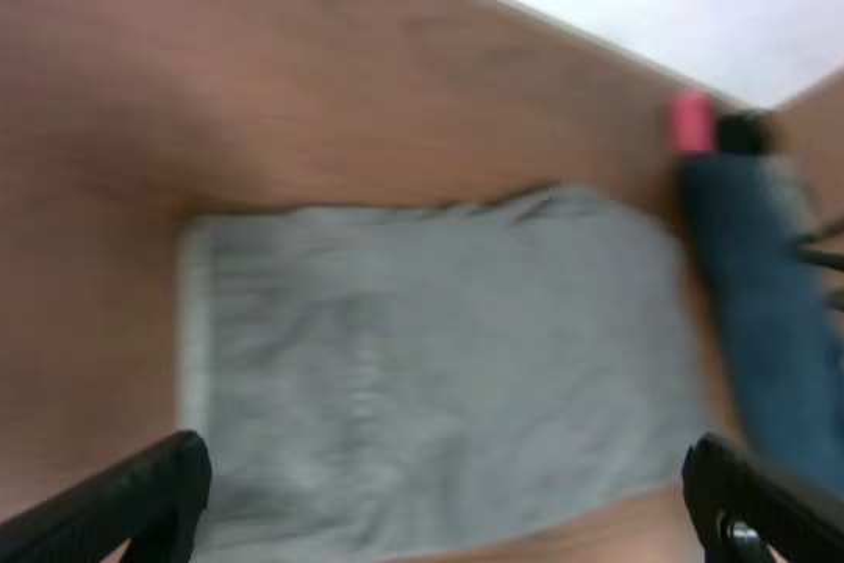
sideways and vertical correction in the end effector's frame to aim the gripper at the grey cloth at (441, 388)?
0.7 cm to the left and 18.8 cm down.
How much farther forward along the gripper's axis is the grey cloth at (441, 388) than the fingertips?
About 26.4 cm.
